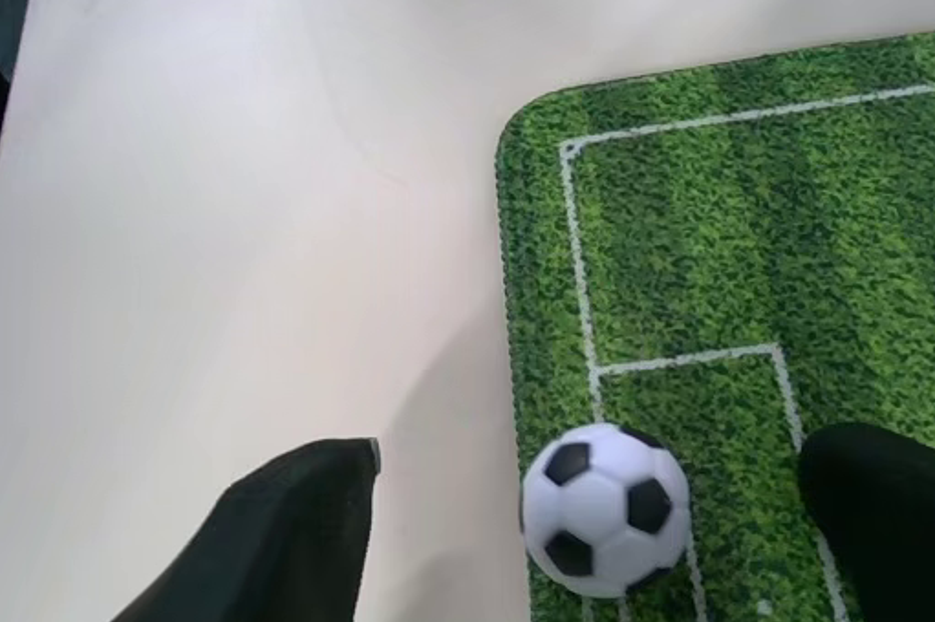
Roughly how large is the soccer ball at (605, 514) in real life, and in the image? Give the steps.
True size ≈ 2.4 cm
Edges: (605, 423), (605, 599)
Size in the image = 599 − 423 = 176 px
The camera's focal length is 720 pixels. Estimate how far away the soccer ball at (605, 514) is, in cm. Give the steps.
Depth = focal length × true size / size in the image = 720 × 2.4 / 176 = 9.8 cm
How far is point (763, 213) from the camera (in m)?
0.128
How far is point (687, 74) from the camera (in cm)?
14.2
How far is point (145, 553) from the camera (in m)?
0.122
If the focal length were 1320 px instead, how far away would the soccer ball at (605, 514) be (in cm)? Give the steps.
Depth = focal length × true size / size in the image = 1320 × 2.4 / 176 = 18.0 cm
